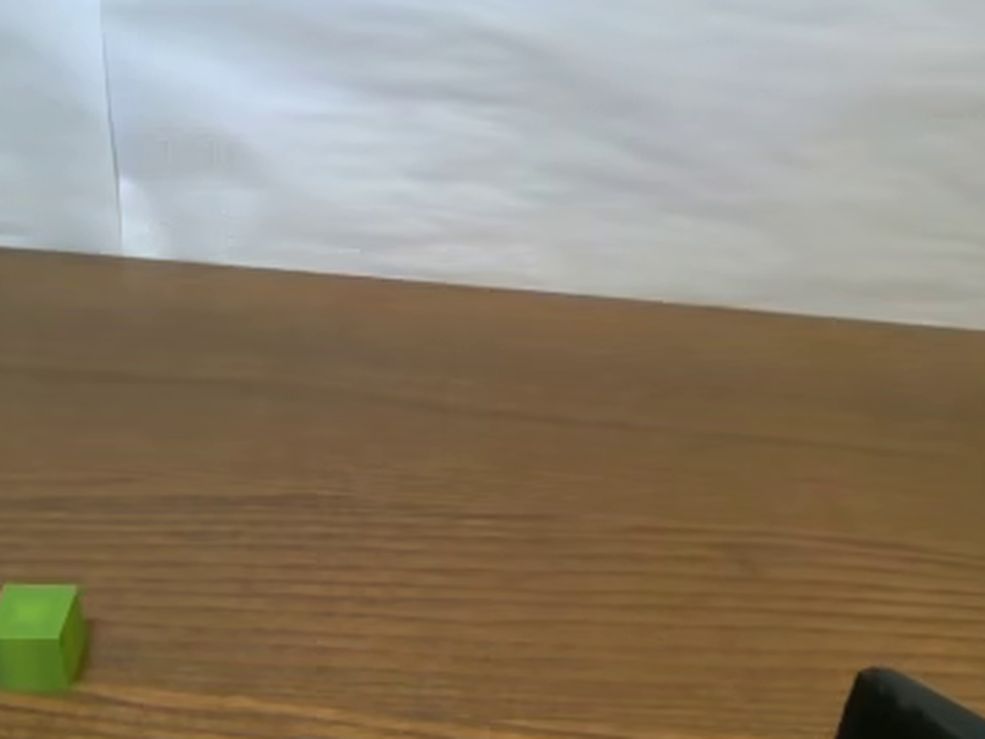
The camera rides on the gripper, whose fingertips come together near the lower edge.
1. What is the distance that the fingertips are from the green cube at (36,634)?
238 mm
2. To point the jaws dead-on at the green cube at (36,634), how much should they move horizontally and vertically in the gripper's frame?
left 126 mm; down 126 mm
